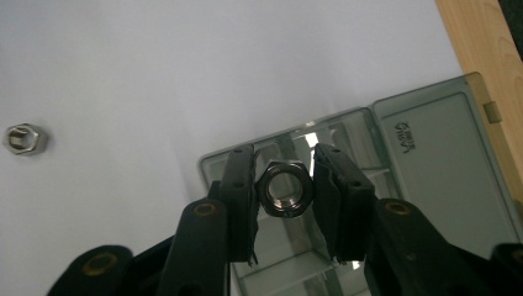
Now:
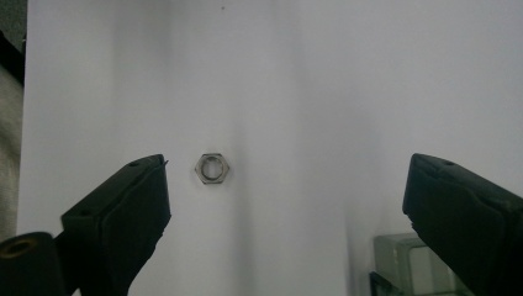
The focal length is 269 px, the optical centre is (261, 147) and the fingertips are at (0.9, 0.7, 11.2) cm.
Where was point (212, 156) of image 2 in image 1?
[18, 127]
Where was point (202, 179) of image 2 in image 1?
[13, 150]
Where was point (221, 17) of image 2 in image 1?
out of view
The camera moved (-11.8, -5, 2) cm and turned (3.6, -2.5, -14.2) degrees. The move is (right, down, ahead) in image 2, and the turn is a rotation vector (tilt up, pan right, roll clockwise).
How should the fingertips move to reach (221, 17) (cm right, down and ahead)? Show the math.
In image 1: out of view, so can't triangulate
Depth ≈ 20.5 cm
Right of the camera = (x - centre x) * depth / focal length = (221 - 261) * 20.5 / 269 = -3.0 cm
Down from the camera = (y - centre y) * depth / focal length = (17 - 147) * 20.5 / 269 = -9.9 cm
Offset = (right, down, depth) - fingertips = (-3.0, -9.9, 20.5) - (0.9, 0.7, 11.2) = (-3.9, -10.6, 9.3) cm
Would closing now pinch that exact spot? no
